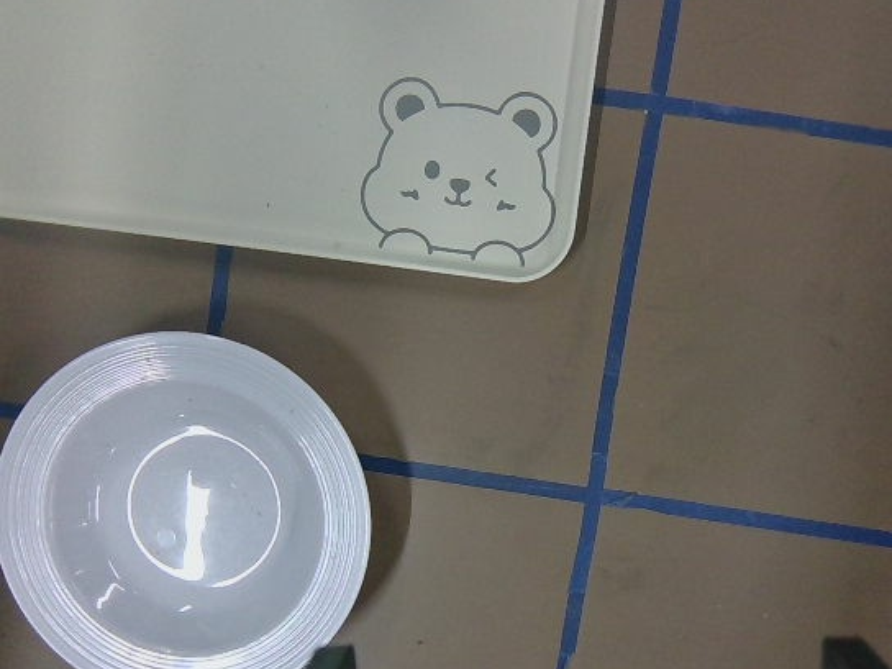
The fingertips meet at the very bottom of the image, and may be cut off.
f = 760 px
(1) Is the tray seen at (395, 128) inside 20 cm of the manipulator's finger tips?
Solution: no
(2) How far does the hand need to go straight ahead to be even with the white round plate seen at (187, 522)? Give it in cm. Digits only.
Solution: 29.9
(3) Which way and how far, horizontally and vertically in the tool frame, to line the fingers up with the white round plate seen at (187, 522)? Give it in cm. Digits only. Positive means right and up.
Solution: (-22.3, -5.7)
